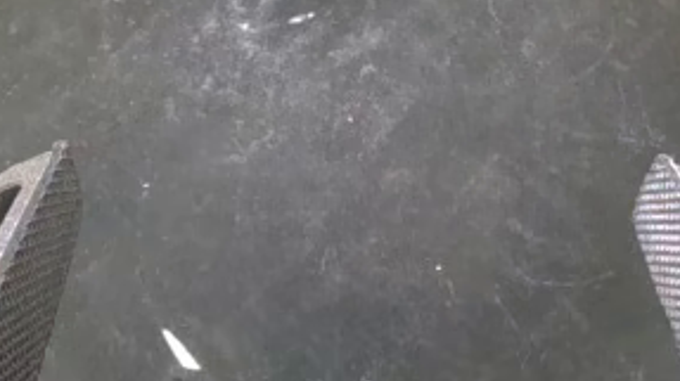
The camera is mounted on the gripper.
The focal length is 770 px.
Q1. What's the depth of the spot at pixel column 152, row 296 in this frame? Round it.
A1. I'd say 0.31 metres.

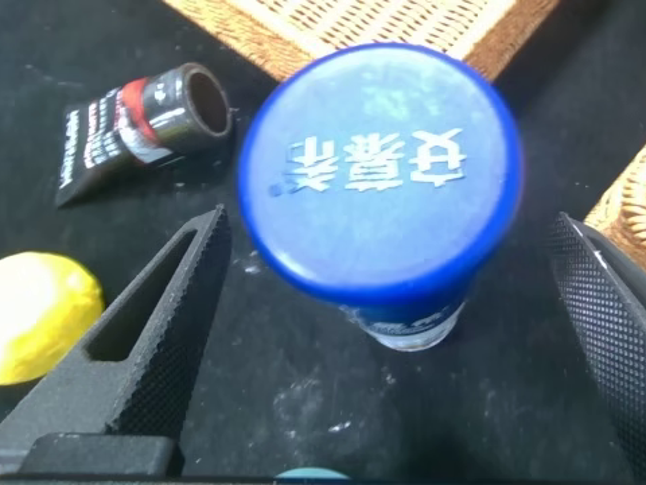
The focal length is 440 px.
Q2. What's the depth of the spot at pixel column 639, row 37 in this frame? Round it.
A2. I'd say 0.24 metres.

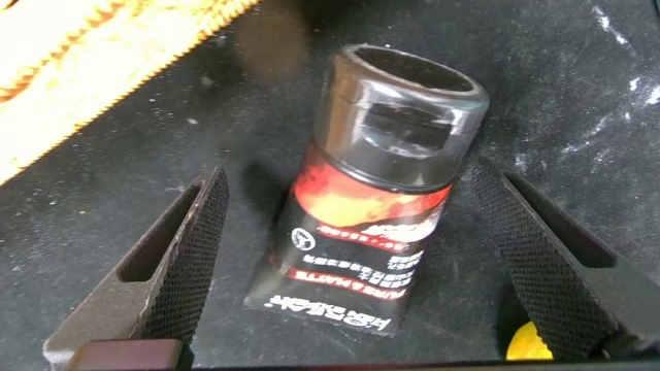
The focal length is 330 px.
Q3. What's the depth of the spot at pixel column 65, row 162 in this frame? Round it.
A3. I'd say 0.14 metres.

